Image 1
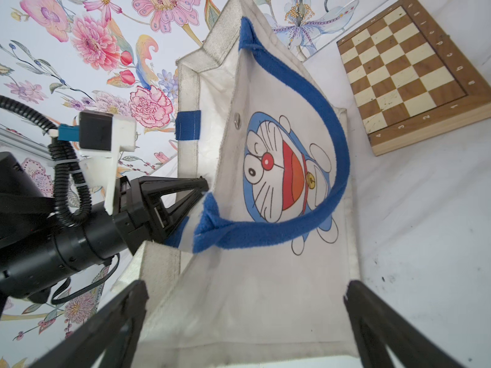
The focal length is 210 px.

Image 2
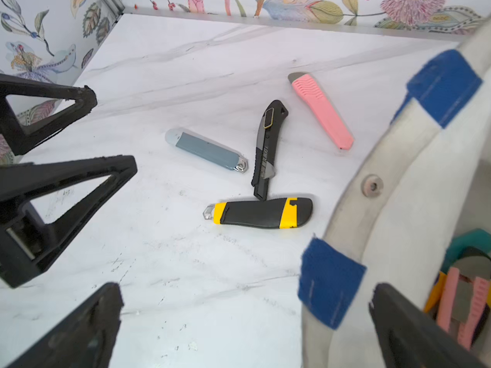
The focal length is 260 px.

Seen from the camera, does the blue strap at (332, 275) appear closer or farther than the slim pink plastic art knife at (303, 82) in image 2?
closer
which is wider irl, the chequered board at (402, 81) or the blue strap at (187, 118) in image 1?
the chequered board
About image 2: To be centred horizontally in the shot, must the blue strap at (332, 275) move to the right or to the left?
left
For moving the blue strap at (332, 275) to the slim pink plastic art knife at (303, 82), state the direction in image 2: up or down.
up
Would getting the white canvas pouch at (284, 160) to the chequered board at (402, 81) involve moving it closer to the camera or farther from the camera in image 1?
farther
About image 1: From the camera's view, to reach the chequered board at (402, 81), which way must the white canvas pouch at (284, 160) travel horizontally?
right
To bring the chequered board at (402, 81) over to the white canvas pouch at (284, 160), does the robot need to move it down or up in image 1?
down
